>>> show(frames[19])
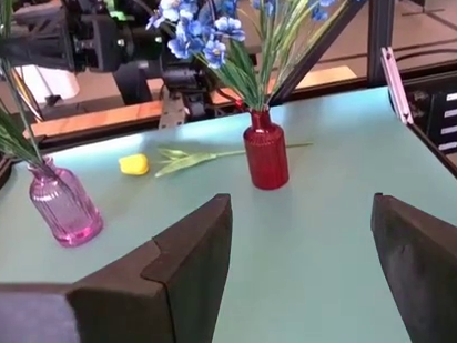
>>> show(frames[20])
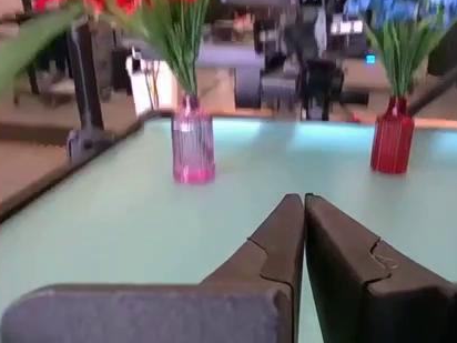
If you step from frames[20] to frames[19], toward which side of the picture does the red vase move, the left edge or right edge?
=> Left edge.
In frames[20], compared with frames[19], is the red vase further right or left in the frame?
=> Right.
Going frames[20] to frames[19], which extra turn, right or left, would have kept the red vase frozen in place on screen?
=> Left.
